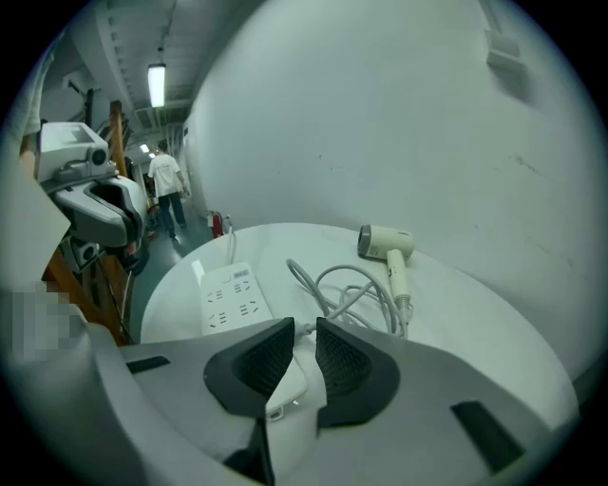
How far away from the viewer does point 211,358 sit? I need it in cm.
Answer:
Close to 4.5 cm.
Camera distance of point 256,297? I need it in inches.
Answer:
Its depth is about 7.5 in.
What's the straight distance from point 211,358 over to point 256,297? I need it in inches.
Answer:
Straight line: 5.9 in.
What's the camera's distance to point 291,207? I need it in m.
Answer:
I'd say 0.631 m.
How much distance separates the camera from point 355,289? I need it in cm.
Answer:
23.6 cm.
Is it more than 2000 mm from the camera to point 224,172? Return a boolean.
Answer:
false
